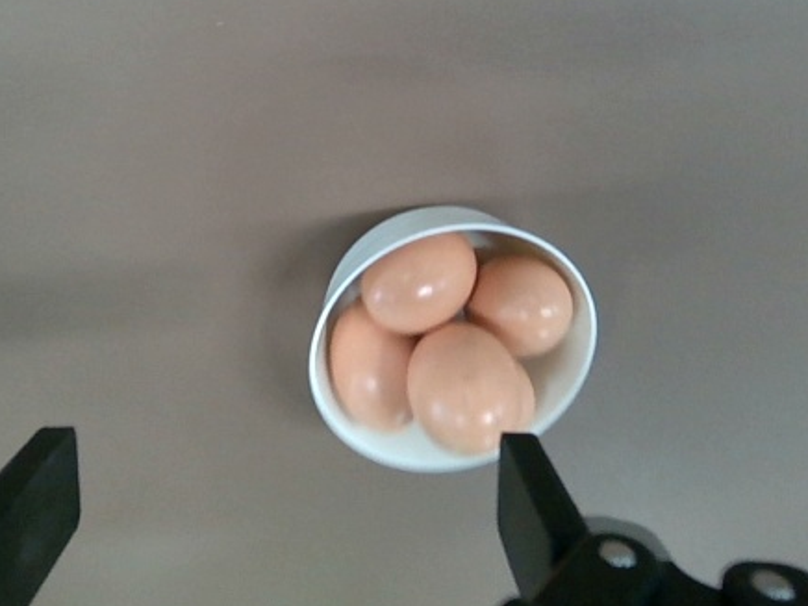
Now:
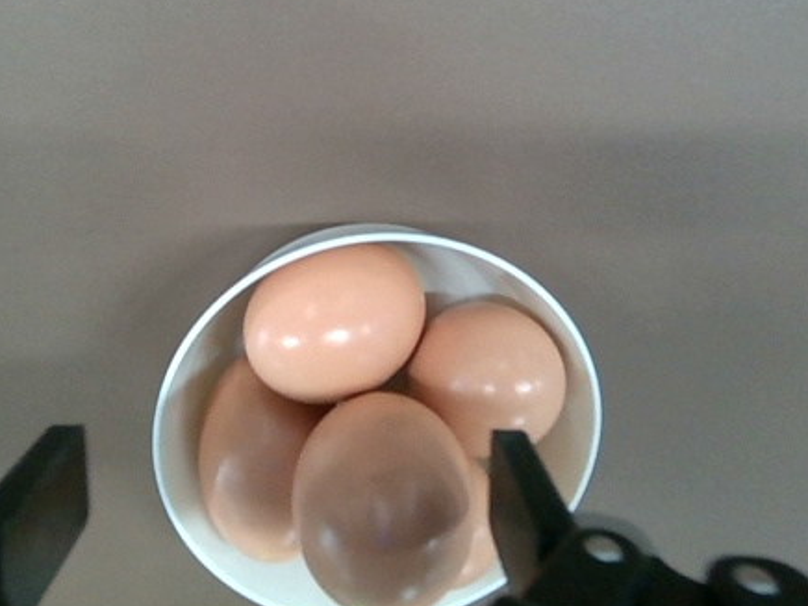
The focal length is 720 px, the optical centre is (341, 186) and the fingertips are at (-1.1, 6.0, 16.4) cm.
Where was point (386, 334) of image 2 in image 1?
[454, 285]
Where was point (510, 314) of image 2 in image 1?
[534, 263]
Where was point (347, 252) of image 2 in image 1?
[424, 241]
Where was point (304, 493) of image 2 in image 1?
[418, 390]
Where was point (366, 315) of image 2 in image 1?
[441, 276]
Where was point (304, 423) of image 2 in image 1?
[407, 346]
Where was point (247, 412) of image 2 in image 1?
[369, 343]
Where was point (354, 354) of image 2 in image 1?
[436, 302]
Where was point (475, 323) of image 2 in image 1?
[511, 271]
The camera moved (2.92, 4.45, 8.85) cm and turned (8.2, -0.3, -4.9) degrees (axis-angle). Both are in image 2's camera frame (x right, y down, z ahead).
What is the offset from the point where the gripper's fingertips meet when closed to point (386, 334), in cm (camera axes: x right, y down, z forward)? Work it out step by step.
Match in image 1: (454, 285)
Lens distortion: small
With the camera's turn undone = (454, 285) rotated by (-8.2, 0.3, 4.9) degrees = (448, 403)
Shift in y = 403 - 334 = 69 px
Pixels from centre = 403 - 186 = 217 px
Depth = (focal length · move down - pixels from centre · move ahead) / shift = (720 · 4.45 - 217 · 8.85) / 69 = (3204 - 1920.45) / 69 = 1283.55 / 69 = 18.6 cm
Right of the camera = (x - centre x) · depth / focal length = (386 - 341) · 18.6 / 720 = 1.2 cm
Down from the camera = (y - centre y) · depth / focal length = (334 - 186) · 18.6 / 720 = 3.8 cm
From the fingertips = (right, down, depth) - fingertips = (1.2, 3.8, 18.6) - (-1.1, 6.0, 16.4) = (2.3, -2.2, 2.2) cm
Would closing now pinch that exact spot? no
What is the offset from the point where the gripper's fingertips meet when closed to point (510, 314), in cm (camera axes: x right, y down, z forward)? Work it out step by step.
Match in image 1: (534, 263)
Lens distortion: small
With the camera's turn undone = (534, 263) rotated by (-8.2, 0.3, 4.9) degrees = (531, 387)
Shift in y = 387 - 314 = 73 px
Pixels from centre = 387 - 186 = 201 px
Depth = (focal length · move down - pixels from centre · move ahead) / shift = (720 · 4.45 - 201 · 8.85) / 73 = (3204 - 1778.85) / 73 = 1425.15 / 73 = 19.5 cm
Right of the camera = (x - centre x) · depth / focal length = (510 - 341) · 19.5 / 720 = 4.6 cm
Down from the camera = (y - centre y) · depth / focal length = (314 - 186) · 19.5 / 720 = 3.5 cm
From the fingertips = (right, down, depth) - fingertips = (4.6, 3.5, 19.5) - (-1.1, 6.0, 16.4) = (5.7, -2.5, 3.1) cm
Would closing now pinch that exact spot? no
